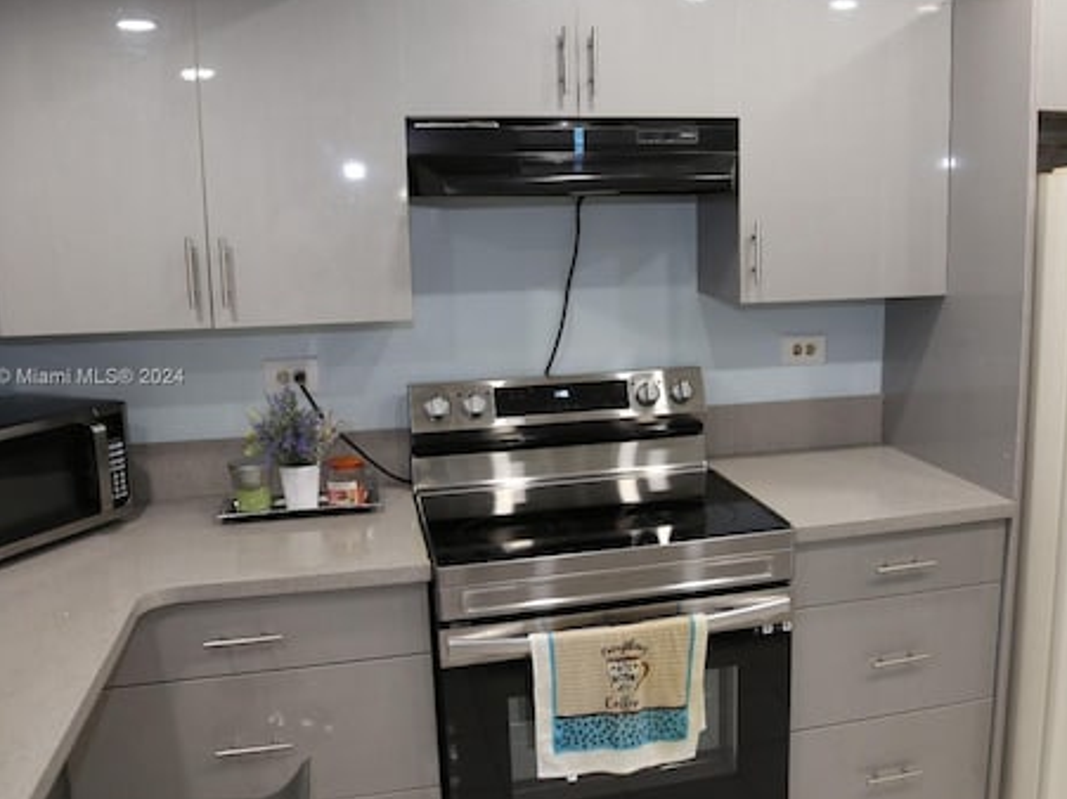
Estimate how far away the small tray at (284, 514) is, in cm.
232.0
